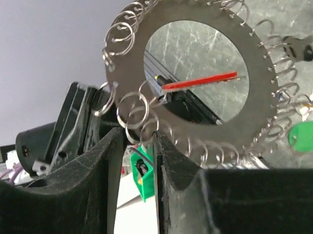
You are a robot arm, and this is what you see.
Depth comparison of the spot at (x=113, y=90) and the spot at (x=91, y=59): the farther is the spot at (x=91, y=59).
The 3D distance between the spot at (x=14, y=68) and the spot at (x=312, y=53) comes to 65 cm.
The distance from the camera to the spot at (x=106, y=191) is 10 cm.
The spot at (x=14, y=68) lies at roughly 66 cm from the camera.
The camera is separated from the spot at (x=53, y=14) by 63 cm.
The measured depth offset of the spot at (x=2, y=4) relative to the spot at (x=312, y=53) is 28 cm.
